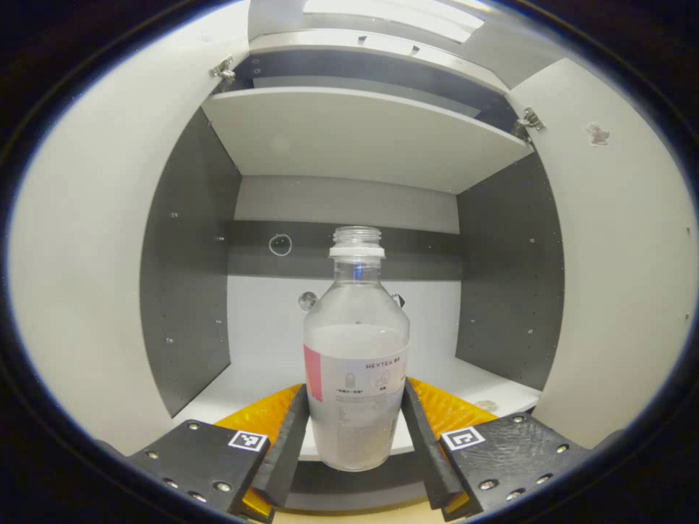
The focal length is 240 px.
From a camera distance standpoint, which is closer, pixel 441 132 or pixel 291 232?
pixel 441 132

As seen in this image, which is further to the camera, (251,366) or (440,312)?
(440,312)

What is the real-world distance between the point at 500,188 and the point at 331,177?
357 mm

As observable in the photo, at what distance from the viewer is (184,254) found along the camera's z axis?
239 millimetres

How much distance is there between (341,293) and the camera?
10.0 centimetres

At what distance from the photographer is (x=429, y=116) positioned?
25.5cm

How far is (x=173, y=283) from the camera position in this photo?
0.211 meters

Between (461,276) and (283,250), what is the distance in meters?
0.408

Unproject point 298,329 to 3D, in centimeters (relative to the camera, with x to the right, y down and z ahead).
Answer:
(-10.1, 15.0, 43.1)

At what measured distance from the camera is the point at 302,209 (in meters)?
0.457

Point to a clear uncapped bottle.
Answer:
(356,364)

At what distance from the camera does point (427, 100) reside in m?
0.364

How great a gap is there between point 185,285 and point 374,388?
27.2 cm

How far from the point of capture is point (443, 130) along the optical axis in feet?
0.933

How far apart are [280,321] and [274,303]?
0.139 feet

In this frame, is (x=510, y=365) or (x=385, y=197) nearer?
(x=510, y=365)

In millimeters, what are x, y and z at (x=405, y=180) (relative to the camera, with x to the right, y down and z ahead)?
(124, -205, 480)

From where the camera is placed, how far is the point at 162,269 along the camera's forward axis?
186mm
